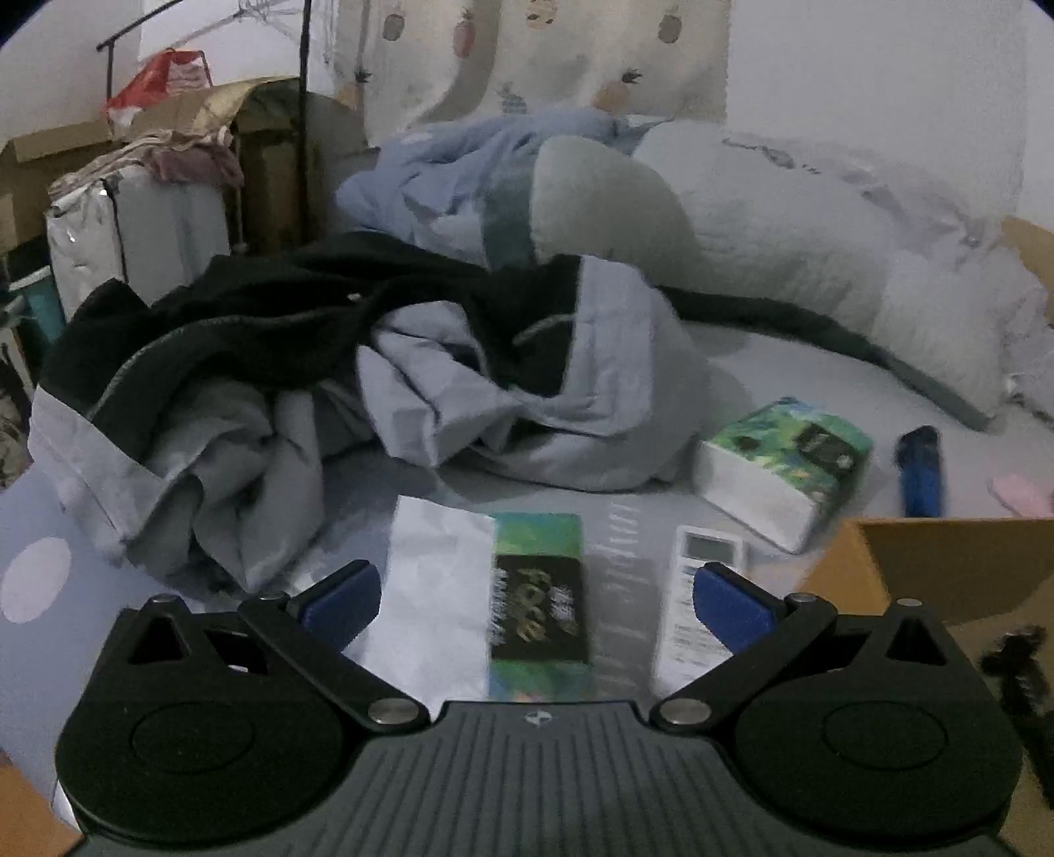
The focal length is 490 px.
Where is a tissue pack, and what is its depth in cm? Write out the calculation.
Position in the image: (539, 593)
Endpoints: (490, 607), (584, 605)
Apparent size = √((584 − 490)² + (607 − 605)²) = 94 px
Actual size ≈ 4.1 cm
Depth = focal length × actual size ÷ apparent size = 490 × 4.1 ÷ 94 = 21.4 cm
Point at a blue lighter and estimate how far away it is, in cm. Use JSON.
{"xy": [919, 472], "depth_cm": 34.9}
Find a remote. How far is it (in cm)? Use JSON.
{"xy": [678, 635], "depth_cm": 23.5}
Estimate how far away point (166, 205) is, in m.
0.661
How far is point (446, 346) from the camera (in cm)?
34.8
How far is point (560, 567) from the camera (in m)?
0.223
